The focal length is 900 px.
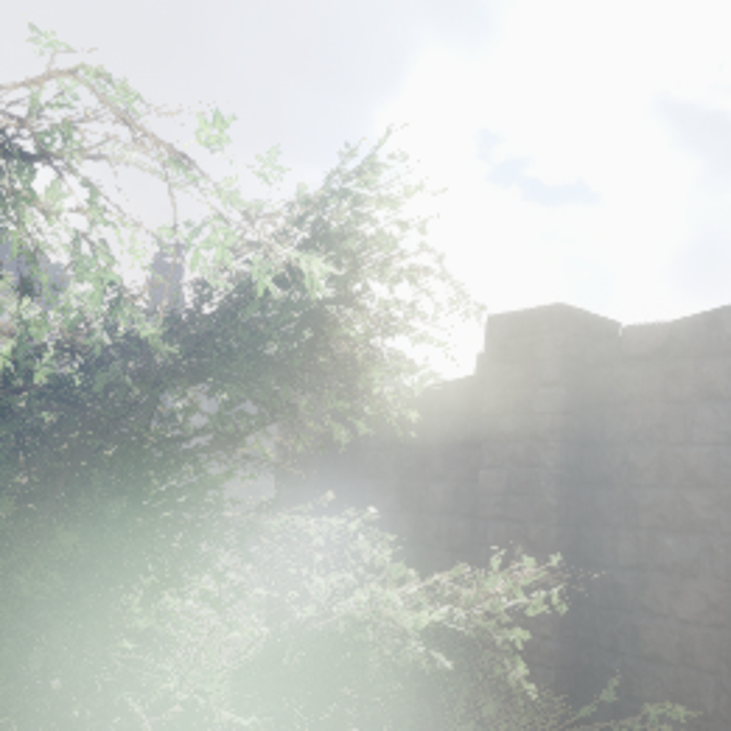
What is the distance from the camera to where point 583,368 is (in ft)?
35.9

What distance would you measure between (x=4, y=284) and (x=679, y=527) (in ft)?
23.3

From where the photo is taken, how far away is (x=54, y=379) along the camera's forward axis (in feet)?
11.5

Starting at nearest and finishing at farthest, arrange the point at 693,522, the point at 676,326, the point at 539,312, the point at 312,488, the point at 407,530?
the point at 693,522
the point at 676,326
the point at 539,312
the point at 407,530
the point at 312,488

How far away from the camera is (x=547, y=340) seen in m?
11.0

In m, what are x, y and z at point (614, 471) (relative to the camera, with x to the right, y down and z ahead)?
(2.92, 1.29, 10.31)

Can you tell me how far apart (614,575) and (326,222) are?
23.1ft

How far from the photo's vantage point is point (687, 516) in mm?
9473

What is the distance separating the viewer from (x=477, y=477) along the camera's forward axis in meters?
12.0

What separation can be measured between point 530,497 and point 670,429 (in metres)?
1.86

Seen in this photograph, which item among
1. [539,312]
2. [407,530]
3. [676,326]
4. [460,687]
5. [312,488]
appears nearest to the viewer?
[460,687]

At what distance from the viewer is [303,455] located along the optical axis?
14763mm

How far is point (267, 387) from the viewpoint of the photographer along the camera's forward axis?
4.35 m

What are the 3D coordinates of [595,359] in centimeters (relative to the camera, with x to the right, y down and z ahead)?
(279, -1, 1084)

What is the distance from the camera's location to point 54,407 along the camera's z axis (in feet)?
10.8

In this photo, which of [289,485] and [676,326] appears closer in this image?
[676,326]

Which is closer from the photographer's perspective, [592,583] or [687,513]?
[687,513]

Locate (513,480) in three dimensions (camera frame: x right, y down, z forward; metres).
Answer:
(1.85, 1.48, 10.98)

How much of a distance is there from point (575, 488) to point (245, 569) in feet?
18.0

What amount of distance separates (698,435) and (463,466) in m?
3.58

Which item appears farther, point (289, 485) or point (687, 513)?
point (289, 485)

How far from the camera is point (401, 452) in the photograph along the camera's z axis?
44.0 ft

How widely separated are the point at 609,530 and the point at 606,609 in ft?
2.96
